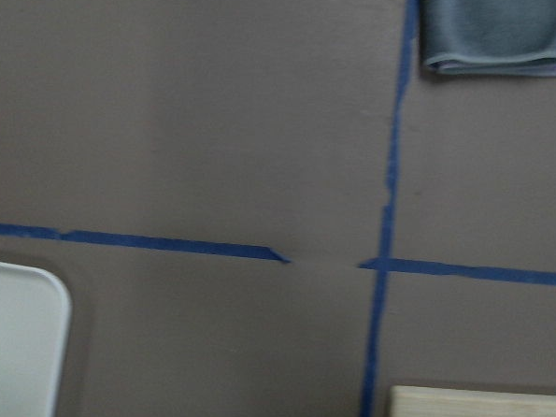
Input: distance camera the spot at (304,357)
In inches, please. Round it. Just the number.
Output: 14
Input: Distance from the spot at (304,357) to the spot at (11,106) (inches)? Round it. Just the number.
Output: 13
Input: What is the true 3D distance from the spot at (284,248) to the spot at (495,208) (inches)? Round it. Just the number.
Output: 7
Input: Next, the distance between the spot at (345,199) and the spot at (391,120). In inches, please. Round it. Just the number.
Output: 3
